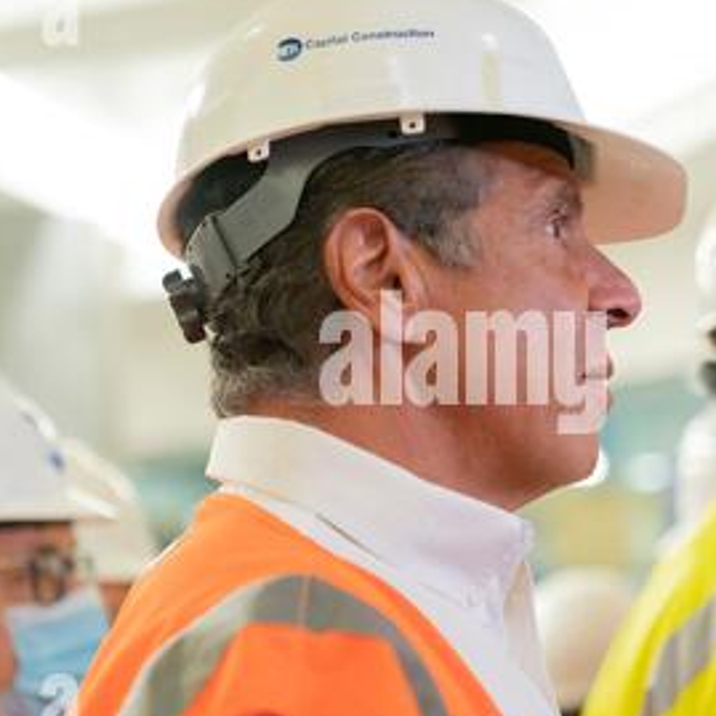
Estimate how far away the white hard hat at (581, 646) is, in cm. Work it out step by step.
Endpoints: (624, 575), (559, 705)
Physical size ≈ 31.8 cm
Size in pixels = √((624 - 559)² + (705 - 575)²) = 145 px
Focal length ≈ 1730 px
Distance from the camera = focal length × physical size / size in pixels = 1730 × 31.8 / 145 = 379.4 cm
